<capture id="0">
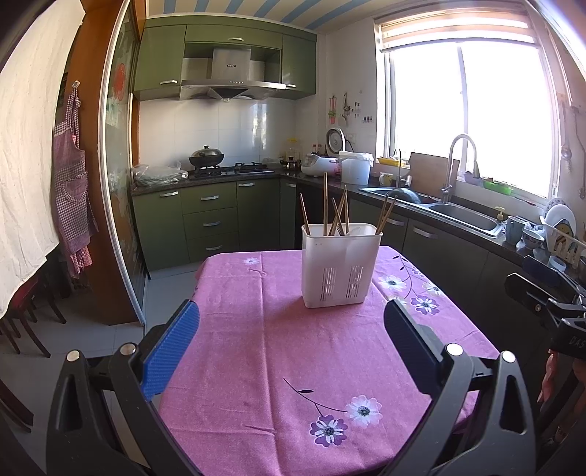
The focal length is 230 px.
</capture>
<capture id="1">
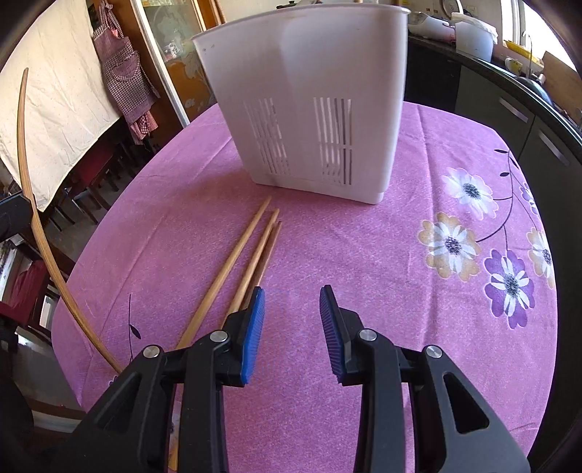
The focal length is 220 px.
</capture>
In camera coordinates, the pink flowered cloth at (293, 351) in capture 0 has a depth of 0.33 metres.
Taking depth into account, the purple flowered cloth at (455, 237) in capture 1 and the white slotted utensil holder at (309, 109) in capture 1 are 0.15 metres apart.
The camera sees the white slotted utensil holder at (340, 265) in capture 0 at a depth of 0.40 metres.
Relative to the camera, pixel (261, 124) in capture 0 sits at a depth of 2.21 metres.
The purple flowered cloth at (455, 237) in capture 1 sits 0.15 metres from the camera.
